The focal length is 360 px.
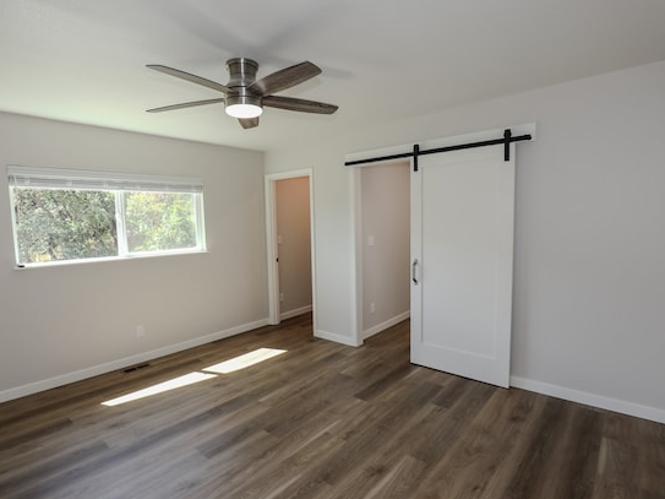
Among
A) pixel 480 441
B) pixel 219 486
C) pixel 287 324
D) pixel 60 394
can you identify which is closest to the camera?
pixel 219 486

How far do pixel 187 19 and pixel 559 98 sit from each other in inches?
107

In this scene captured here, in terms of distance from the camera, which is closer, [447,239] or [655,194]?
[655,194]

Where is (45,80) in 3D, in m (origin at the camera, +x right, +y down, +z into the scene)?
(-1.90, -1.12, 2.33)

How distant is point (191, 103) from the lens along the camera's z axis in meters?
2.15

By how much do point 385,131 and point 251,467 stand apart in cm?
322

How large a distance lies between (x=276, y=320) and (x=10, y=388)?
297 centimetres

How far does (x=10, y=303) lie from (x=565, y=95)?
4877 mm

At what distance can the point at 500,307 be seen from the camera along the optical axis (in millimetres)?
3230

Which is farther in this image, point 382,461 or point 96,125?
point 96,125

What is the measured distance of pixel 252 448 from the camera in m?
2.41

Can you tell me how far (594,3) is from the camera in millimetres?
1778

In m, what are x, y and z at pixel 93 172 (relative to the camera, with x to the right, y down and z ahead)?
(-2.36, -0.76, 3.49)

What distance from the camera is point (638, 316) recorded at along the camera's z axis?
8.90 feet

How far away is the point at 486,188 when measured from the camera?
3210 millimetres

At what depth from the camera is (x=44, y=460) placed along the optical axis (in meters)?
2.29

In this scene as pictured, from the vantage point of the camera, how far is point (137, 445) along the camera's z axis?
2.44 m

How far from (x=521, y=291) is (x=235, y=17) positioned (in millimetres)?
2923

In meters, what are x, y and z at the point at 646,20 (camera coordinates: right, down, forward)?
(1.63, -1.19, 1.96)

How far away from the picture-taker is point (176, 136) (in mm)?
4006

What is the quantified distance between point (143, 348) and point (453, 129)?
392 centimetres

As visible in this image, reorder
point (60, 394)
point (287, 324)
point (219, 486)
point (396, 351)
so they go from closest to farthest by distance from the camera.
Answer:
point (219, 486) < point (60, 394) < point (396, 351) < point (287, 324)

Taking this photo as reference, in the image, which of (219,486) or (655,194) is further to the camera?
(655,194)
